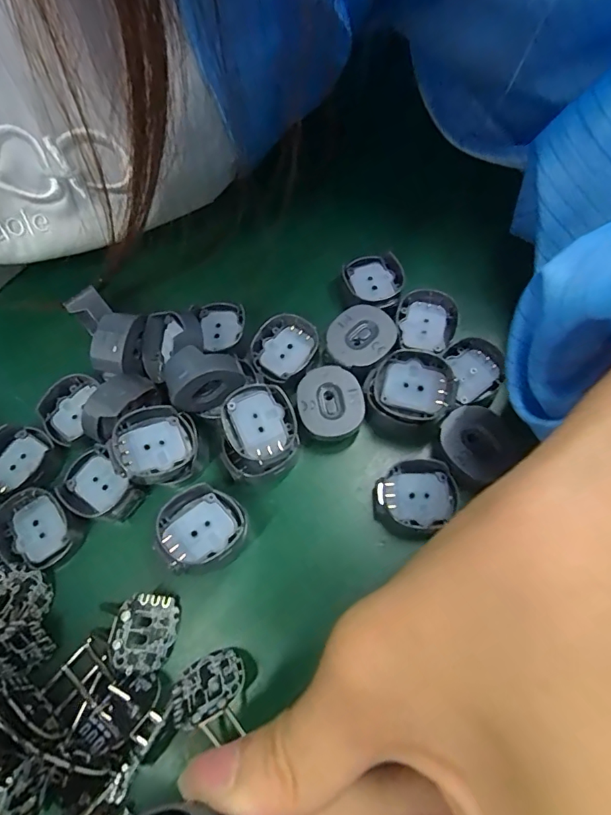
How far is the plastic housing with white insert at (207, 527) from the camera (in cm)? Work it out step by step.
Opposite edges: (155, 527), (248, 527)
Real size ~ 3.1 cm
Apparent size = 248 - 155 = 93 px
Focal length ~ 470 px
Distance = focal length * real size / apparent size = 470 * 3.1 / 93 = 15.7 cm
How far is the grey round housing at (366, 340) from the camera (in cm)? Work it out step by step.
Opposite edges: (326, 335), (397, 335)
Real size ~ 2.9 cm
Apparent size = 397 - 326 = 71 px
Distance = focal length * real size / apparent size = 470 * 2.9 / 71 = 19.2 cm
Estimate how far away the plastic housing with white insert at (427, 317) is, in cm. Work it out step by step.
Opposite edges: (427, 289), (427, 352)
Real size ~ 2.6 cm
Apparent size = 352 - 289 = 63 px
Distance = focal length * real size / apparent size = 470 * 2.6 / 63 = 19.4 cm
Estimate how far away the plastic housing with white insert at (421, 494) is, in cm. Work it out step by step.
Opposite edges: (372, 499), (458, 499)
Real size ~ 3.0 cm
Apparent size = 458 - 372 = 86 px
Distance = focal length * real size / apparent size = 470 * 3.0 / 86 = 16.4 cm
